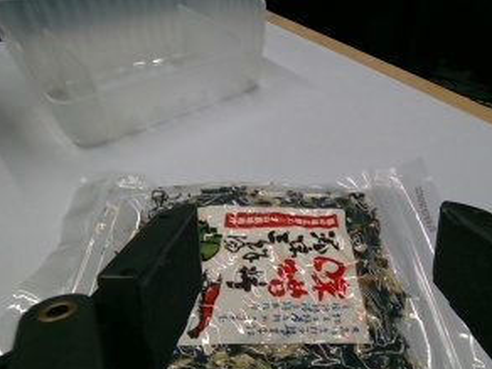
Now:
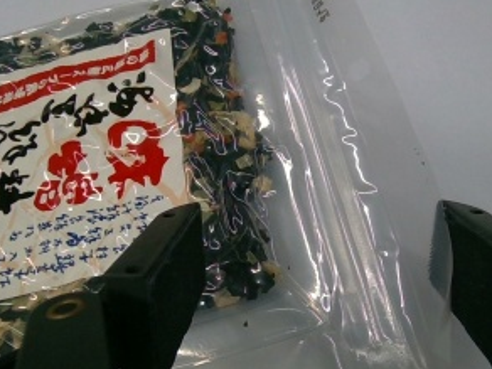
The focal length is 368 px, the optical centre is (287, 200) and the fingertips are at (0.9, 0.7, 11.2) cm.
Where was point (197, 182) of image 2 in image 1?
[368, 304]
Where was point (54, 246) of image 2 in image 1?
[283, 319]
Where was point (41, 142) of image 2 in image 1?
[271, 255]
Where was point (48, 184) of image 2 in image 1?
[276, 281]
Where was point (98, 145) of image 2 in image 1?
[306, 266]
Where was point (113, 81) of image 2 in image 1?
[314, 231]
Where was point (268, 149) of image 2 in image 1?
[408, 294]
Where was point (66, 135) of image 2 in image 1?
[285, 255]
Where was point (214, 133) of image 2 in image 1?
[375, 278]
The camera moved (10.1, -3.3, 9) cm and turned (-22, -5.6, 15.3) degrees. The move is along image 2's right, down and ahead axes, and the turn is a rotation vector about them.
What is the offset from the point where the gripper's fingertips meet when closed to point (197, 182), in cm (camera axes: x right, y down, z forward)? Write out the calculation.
Match in image 1: (368, 304)
Lens distortion: small
With the camera's turn undone = (368, 304) rotated by (22, 5.6, -15.3) degrees = (411, 132)
Parallax in x = 411 - 197 = 214 px
Pixels from centre = 411 - 287 = 124 px
Depth = (focal length × move right - pixels from centre × move ahead) / parallax = (368 × 10.1 - 124 × 9) / 214 = (3716.8 - 1116) / 214 = 2600.8 / 214 = 12.2 cm
Right of the camera = (x - centre x) × depth / focal length = (197 - 287) × 12.2 / 368 = -3.0 cm
Down from the camera = (y - centre y) × depth / focal length = (182 - 200) × 12.2 / 368 = -0.6 cm
From the fingertips = (right, down, depth) - fingertips = (-3.0, -0.6, 12.2) - (0.9, 0.7, 11.2) = (-3.9, -1.3, 1.0) cm
Between the fingers? maybe
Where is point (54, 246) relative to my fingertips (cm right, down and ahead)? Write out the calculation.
Match in image 1: (283, 319)
Lens distortion: small
With the camera's turn undone = (283, 319) rotated by (22, 5.6, -15.3) degrees = (330, 168)
Parallax in x = 330 - 54 = 276 px
Pixels from centre = 330 - 287 = 43 px
Depth = (focal length × move right - pixels from centre × move ahead) / parallax = (368 × 10.1 - 43 × 9) / 276 = (3716.8 - 387) / 276 = 3329.8 / 276 = 12.1 cm
Right of the camera = (x - centre x) × depth / focal length = (54 - 287) × 12.1 / 368 = -7.7 cm
Down from the camera = (y - centre y) × depth / focal length = (246 - 200) × 12.1 / 368 = 1.5 cm
From the fingertips = (right, down, depth) - fingertips = (-7.7, 1.5, 12.1) - (0.9, 0.7, 11.2) = (-8.6, 0.8, 0.9) cm
Between the fingers? no
